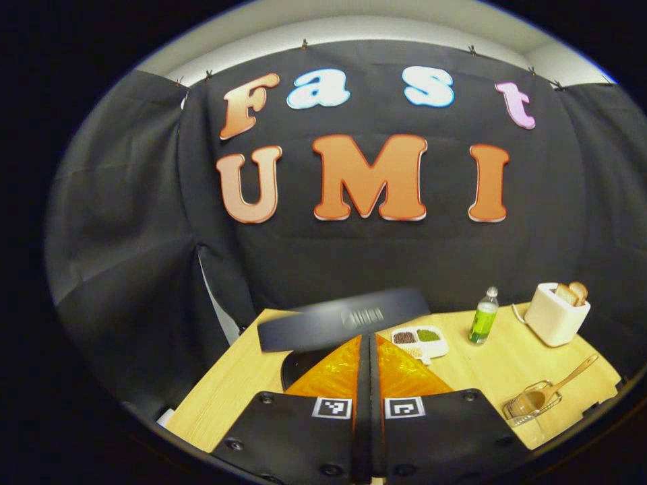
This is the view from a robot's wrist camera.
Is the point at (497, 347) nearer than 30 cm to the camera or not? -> nope
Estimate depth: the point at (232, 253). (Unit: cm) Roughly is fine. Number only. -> 100
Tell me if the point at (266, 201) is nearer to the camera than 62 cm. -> nope
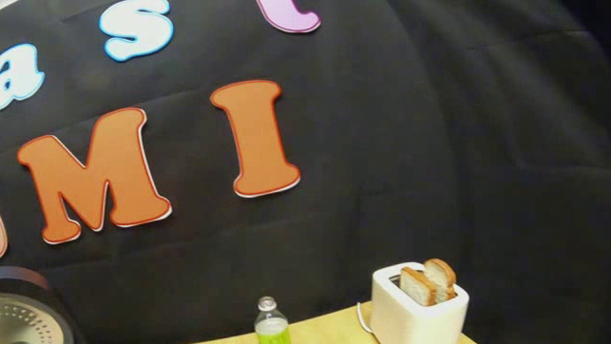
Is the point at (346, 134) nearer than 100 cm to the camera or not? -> yep
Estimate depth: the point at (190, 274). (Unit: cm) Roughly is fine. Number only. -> 68
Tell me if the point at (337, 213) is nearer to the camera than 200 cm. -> yep
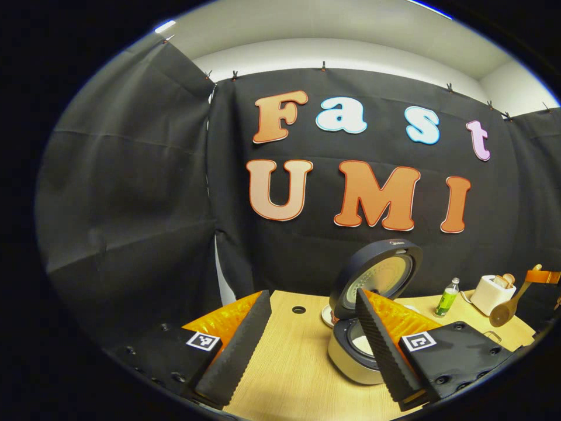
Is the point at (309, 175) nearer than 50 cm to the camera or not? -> nope
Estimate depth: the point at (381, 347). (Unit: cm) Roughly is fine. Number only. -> 6
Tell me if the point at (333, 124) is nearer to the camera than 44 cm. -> nope
